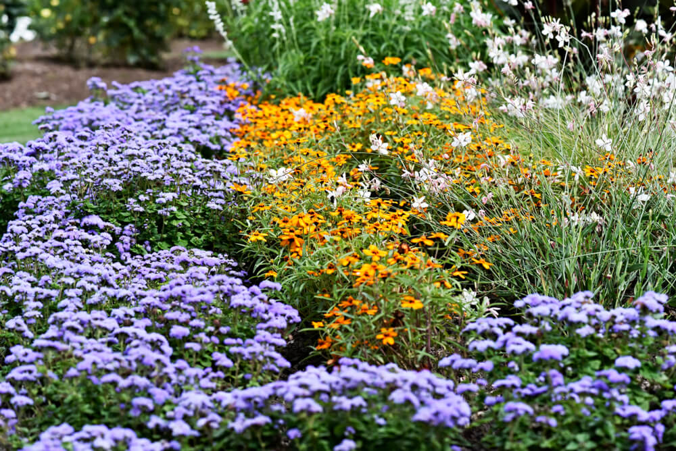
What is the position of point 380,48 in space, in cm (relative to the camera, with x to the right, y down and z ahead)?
(40, -166, 689)

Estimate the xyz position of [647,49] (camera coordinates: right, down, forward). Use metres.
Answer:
(1.93, -1.10, 4.59)

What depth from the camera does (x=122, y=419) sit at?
109 inches

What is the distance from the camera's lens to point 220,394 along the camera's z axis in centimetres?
284

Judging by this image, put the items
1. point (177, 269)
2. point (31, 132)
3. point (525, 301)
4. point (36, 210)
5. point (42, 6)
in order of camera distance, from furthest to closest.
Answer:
1. point (42, 6)
2. point (31, 132)
3. point (36, 210)
4. point (177, 269)
5. point (525, 301)

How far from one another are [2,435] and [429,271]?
80.5 inches

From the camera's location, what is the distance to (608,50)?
4.09m

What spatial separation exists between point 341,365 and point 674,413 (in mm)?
1315

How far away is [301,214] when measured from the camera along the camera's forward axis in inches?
161

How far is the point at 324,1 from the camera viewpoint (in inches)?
277

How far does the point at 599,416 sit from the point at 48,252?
2.88 meters

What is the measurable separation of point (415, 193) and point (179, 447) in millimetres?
2456

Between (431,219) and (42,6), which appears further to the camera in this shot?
(42,6)

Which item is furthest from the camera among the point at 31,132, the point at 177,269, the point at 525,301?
the point at 31,132

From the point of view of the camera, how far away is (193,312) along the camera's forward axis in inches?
136

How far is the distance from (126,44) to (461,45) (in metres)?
6.15

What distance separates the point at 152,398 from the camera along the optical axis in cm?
289

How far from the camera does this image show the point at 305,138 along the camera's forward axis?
5.10m

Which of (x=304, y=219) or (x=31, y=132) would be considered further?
(x=31, y=132)

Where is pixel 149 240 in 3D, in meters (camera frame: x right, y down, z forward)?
(-1.16, 0.09, 4.51)

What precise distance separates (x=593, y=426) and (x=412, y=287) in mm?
1073

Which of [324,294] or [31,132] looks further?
[31,132]

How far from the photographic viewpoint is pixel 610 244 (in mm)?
3854
